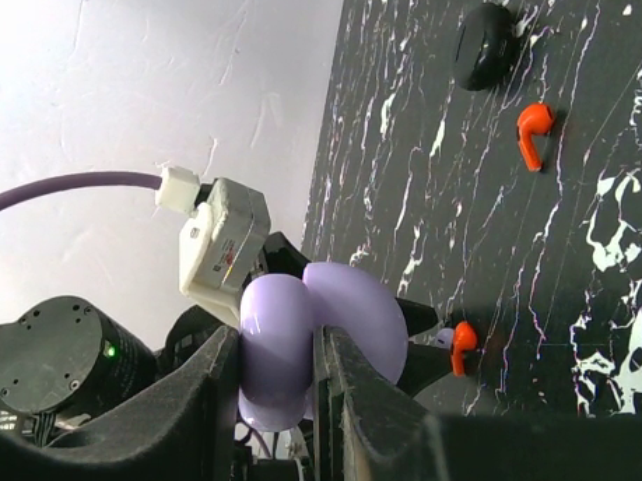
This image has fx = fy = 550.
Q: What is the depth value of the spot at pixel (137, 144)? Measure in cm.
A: 74.9 cm
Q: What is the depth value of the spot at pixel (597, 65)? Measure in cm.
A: 25.0 cm
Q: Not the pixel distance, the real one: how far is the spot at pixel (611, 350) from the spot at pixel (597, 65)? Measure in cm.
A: 12.6 cm
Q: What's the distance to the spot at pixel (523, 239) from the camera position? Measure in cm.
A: 28.5 cm
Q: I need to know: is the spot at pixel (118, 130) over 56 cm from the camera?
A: yep
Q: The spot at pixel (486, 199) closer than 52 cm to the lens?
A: yep
